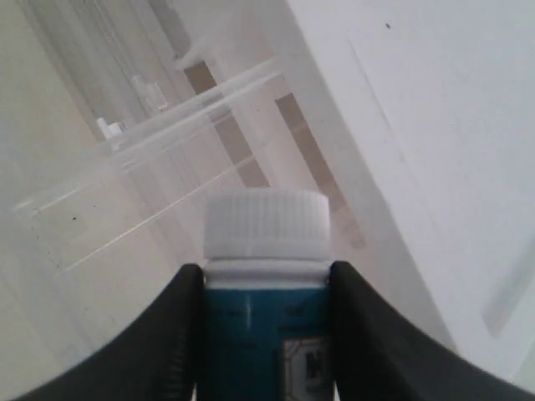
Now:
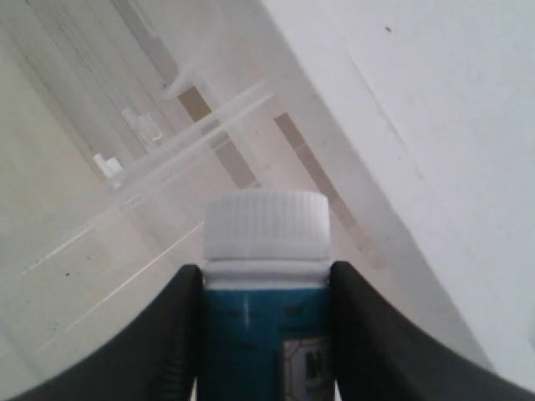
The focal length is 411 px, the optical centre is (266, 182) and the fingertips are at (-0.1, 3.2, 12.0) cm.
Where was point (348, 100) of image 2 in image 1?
[347, 86]
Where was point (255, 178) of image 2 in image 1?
[251, 153]
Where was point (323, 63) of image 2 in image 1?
[328, 51]
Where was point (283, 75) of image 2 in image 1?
[291, 57]
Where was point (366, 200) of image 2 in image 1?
[357, 182]
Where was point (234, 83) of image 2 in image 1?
[242, 61]
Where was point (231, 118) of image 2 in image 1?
[235, 92]
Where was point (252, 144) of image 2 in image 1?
[252, 120]
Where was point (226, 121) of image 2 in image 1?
[229, 95]
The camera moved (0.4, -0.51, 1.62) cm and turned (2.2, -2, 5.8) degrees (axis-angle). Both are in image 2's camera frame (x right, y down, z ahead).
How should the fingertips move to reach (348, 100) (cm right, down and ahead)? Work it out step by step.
In image 1: (347, 86)
Lens distortion: small
Corrected for the turn = (347, 86) rotated by (-2.2, 2, -5.8) degrees = (352, 93)
Parallax in y = 93 - 100 = -7 px, too small to triangulate
Depth by eye: about 12.6 cm
Right of the camera = (x - centre x) * depth / focal length = (348 - 266) * 12.6 / 411 = 2.5 cm
Down from the camera = (y - centre y) * depth / focal length = (100 - 182) * 12.6 / 411 = -2.5 cm
Offset = (right, down, depth) - fingertips = (2.5, -2.5, 12.6) - (-0.1, 3.2, 12.0) = (2.6, -5.7, 0.6) cm
Between the fingers? no
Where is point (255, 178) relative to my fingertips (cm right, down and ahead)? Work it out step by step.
In image 1: (251, 153)
Lens distortion: small
Corrected for the turn = (251, 153) rotated by (-2.2, 2, -5.8) degrees = (263, 170)
Parallax in x = 263 - 255 = 8 px, too small to triangulate
Depth by eye: about 19.7 cm
Right of the camera = (x - centre x) * depth / focal length = (255 - 266) * 19.7 / 411 = -0.5 cm
Down from the camera = (y - centre y) * depth / focal length = (178 - 182) * 19.7 / 411 = -0.2 cm
Offset = (right, down, depth) - fingertips = (-0.5, -0.2, 19.7) - (-0.1, 3.2, 12.0) = (-0.4, -3.4, 7.7) cm
Between the fingers? no
